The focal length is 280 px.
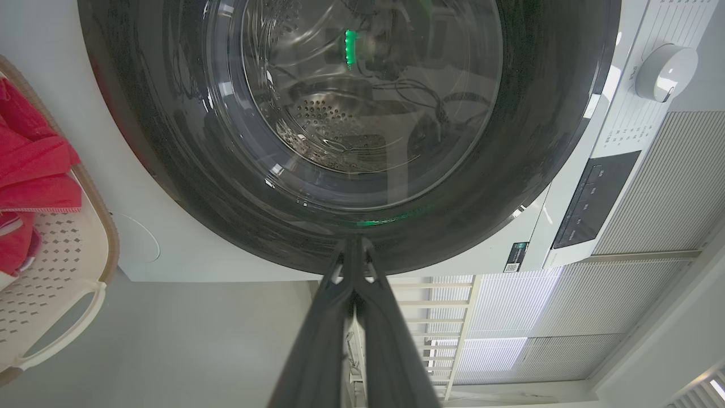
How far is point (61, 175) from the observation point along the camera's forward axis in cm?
28.1

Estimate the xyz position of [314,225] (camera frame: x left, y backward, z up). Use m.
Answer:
(0.071, -0.398, -0.012)

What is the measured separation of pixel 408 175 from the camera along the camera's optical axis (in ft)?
1.24

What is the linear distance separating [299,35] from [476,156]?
24.5 centimetres

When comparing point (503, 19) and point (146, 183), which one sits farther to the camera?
point (146, 183)

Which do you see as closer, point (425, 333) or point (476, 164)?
point (476, 164)

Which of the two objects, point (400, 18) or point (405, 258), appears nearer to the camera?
point (400, 18)

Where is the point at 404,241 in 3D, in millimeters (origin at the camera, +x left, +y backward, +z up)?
(-57, -386, -34)

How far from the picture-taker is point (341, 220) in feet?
1.31

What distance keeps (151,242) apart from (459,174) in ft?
1.58

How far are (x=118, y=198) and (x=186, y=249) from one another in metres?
0.12

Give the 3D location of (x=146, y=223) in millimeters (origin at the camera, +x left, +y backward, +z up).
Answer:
(336, -415, -10)

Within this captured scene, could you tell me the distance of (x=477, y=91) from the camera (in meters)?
0.30

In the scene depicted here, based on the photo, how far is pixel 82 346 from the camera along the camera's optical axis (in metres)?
0.43

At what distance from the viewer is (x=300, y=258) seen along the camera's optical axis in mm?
393

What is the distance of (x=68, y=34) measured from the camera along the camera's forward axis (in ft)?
0.97

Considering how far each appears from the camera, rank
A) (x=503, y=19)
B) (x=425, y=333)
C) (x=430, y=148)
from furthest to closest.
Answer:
1. (x=425, y=333)
2. (x=430, y=148)
3. (x=503, y=19)

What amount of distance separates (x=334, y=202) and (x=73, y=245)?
34.8 cm

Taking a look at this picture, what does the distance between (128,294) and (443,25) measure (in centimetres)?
67.9

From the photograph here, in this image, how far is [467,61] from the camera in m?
0.29

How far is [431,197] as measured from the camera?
0.38 m

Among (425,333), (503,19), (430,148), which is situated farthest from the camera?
(425,333)

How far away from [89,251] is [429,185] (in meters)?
0.47
